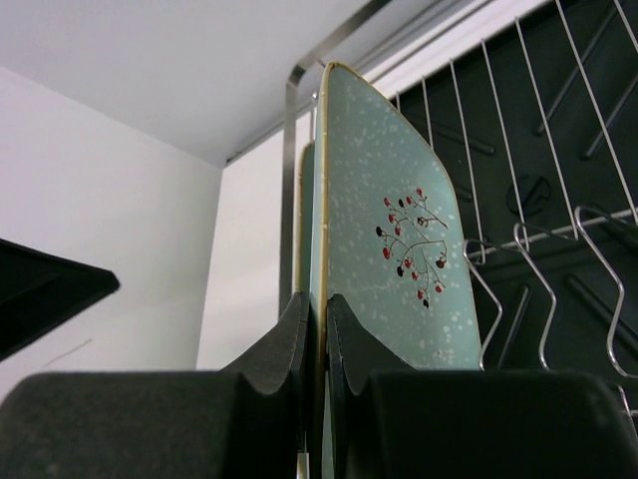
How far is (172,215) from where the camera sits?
0.777m

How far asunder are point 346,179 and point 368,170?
0.019 metres

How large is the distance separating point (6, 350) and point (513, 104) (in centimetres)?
39.0

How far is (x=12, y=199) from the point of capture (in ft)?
1.945

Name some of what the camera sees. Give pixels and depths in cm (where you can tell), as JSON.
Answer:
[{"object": "speckled mint-green plate", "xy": [388, 239], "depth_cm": 19.7}, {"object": "chrome wire dish rack", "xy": [290, 180]}]

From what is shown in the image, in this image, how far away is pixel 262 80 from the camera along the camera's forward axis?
64.7 centimetres

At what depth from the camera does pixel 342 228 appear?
0.173 m

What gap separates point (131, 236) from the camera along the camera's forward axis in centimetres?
70.8

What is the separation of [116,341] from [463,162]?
1.985 ft

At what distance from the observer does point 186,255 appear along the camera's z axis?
77.7 centimetres

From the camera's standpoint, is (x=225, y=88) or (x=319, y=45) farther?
(x=225, y=88)

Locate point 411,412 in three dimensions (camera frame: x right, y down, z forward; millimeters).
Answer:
(8, 16, 36)

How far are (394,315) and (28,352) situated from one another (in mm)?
610

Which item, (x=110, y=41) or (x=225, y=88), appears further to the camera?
(x=225, y=88)

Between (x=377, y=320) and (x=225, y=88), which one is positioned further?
(x=225, y=88)

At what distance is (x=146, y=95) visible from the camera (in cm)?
68.5

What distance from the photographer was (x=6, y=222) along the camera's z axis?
581 mm

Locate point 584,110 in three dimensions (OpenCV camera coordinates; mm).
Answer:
(197, -102, 295)
